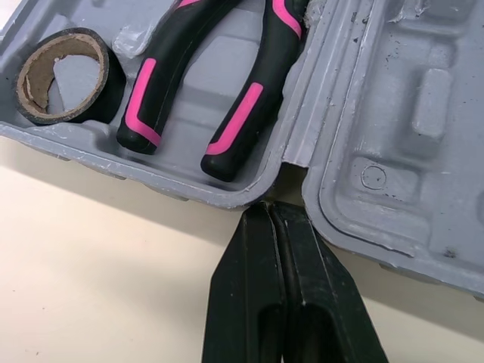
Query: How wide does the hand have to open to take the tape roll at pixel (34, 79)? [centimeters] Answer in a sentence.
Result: Edge to edge, the tape roll at pixel (34, 79) spans 4.0 centimetres.
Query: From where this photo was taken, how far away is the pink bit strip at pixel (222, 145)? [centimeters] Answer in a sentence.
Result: Looking through the camera, the pink bit strip at pixel (222, 145) is about 8.9 centimetres away.
